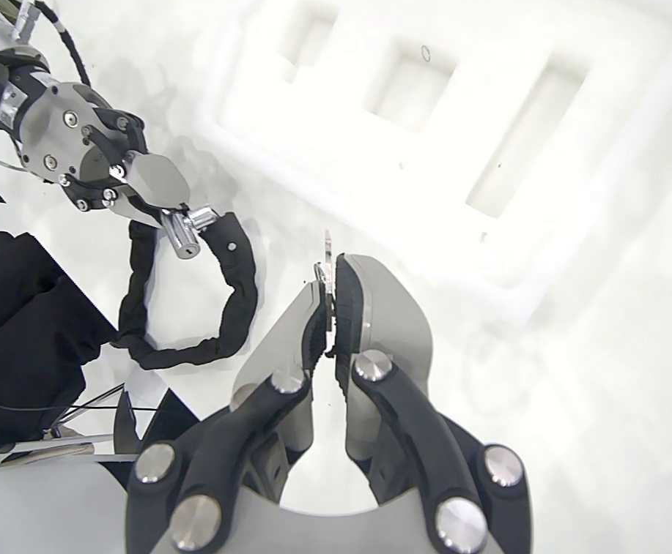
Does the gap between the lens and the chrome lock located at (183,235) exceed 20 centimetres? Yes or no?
yes
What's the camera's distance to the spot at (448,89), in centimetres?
It's about 22.1 centimetres away.
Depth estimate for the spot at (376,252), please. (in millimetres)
Estimated at 284 millimetres.
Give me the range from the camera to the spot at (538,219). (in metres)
It's 0.204 metres away.
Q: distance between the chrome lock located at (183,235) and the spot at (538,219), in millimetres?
About 254 millimetres apart.
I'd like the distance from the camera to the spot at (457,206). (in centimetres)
It's 22.4 centimetres away.
